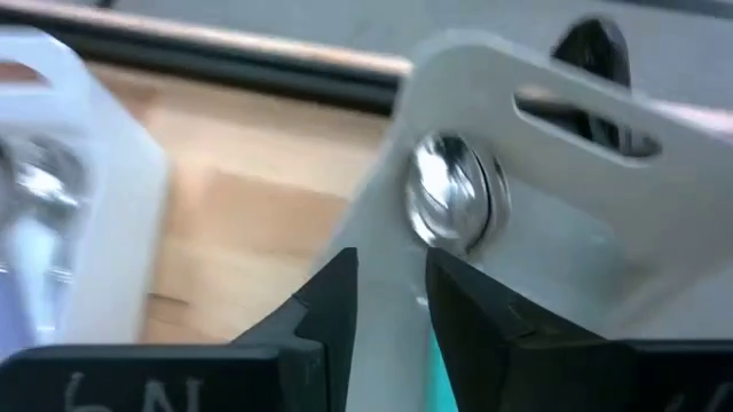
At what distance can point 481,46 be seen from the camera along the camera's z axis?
0.455ft

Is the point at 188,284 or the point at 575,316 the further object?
the point at 188,284

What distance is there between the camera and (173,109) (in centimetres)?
23.6

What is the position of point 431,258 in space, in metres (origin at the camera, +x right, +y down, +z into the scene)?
(0.018, 0.015, 0.102)

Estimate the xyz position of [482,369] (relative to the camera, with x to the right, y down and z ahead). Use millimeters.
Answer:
(23, 32, 71)

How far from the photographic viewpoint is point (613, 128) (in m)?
0.188

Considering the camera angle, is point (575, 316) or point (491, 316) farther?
point (575, 316)

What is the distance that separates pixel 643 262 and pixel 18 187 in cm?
32.9

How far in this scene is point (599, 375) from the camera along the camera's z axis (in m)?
0.042

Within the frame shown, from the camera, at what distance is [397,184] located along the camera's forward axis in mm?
186

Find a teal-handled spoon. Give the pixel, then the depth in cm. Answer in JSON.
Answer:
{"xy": [449, 205], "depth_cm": 17.8}

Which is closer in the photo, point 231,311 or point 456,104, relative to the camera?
point 456,104

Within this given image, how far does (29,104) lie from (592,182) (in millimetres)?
279

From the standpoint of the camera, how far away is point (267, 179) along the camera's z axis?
0.712 feet

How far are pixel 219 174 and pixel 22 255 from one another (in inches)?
4.52

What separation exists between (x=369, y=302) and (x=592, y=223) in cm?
12.1

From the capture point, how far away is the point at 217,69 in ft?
0.749

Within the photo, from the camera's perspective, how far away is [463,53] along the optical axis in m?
0.140
